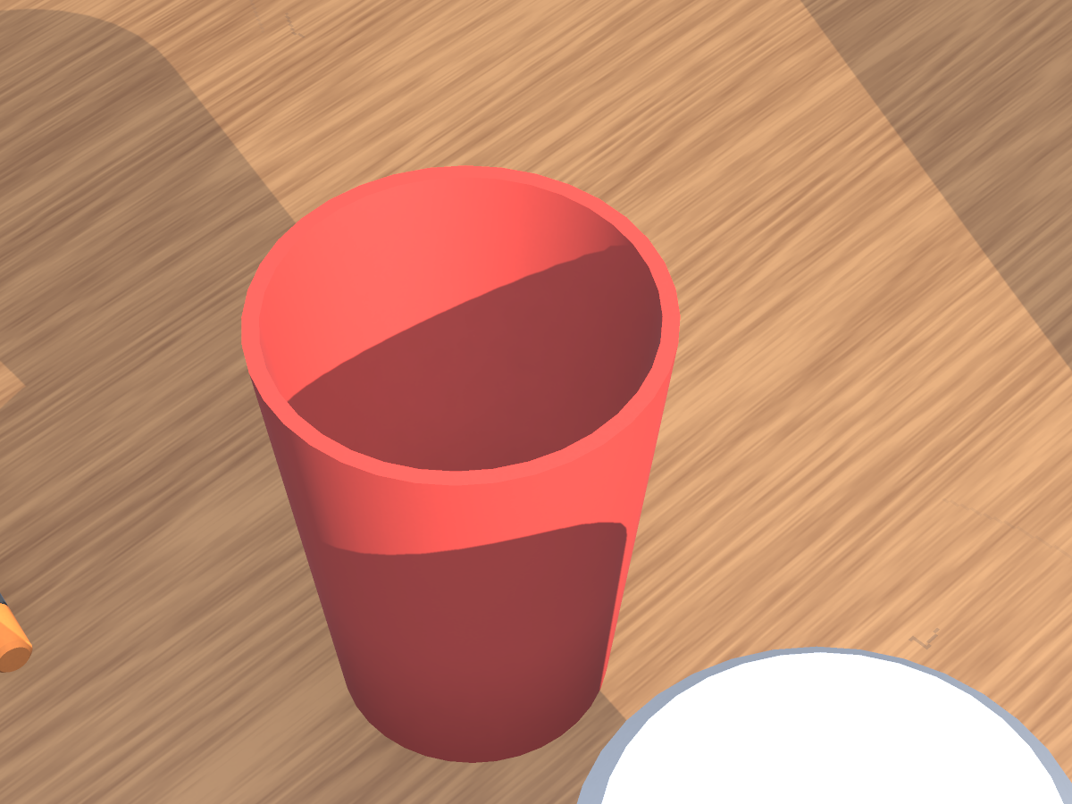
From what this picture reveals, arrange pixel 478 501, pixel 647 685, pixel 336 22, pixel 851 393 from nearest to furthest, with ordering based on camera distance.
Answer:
pixel 478 501 < pixel 647 685 < pixel 851 393 < pixel 336 22

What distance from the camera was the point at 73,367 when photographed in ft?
1.928

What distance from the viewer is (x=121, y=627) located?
0.541 metres

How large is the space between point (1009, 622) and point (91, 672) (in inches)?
7.10

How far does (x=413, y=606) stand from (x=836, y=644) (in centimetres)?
10.3

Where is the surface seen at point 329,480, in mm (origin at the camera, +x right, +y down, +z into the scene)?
(-34, 13, 452)

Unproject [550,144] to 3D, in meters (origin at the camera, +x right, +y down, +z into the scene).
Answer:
(0.003, -0.059, 0.633)

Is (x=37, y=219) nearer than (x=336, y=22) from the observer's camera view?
Yes

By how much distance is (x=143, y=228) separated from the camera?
2.019 feet

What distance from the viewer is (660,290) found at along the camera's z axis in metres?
0.469

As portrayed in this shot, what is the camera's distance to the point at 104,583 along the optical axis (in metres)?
0.549

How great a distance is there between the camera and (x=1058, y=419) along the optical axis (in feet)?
1.887

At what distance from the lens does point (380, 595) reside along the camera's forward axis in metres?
0.476

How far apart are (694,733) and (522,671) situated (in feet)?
0.348

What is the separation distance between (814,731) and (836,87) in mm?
283

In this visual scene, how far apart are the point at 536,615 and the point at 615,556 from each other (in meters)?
0.018

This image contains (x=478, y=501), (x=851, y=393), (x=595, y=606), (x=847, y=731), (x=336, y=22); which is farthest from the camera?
(x=336, y=22)

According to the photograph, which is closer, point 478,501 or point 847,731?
point 847,731

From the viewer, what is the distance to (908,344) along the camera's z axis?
1.935ft

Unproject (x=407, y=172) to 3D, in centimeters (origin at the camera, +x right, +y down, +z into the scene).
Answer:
(-2.3, -4.1, 48.9)

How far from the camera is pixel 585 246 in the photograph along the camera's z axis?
0.488 meters

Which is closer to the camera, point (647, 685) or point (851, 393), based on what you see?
point (647, 685)

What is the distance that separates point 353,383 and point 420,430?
0.023 metres
